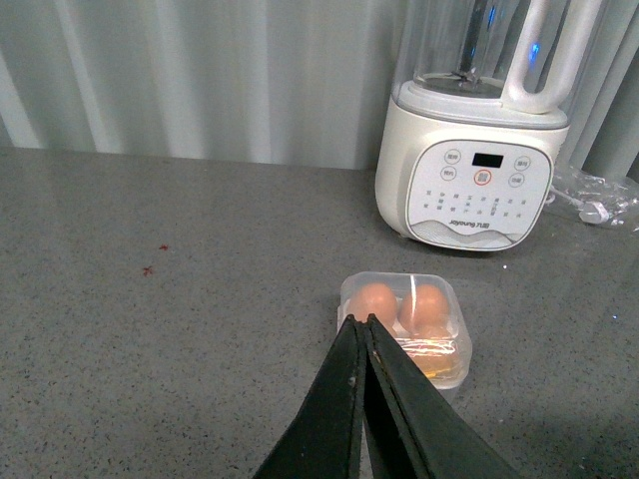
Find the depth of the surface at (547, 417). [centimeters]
30.3 centimeters

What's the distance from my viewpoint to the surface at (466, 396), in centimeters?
31.8 centimeters

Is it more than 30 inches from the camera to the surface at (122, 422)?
no

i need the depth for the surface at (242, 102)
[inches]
25.9 inches

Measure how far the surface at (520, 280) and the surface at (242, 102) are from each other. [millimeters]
497 millimeters

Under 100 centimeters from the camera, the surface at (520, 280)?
yes

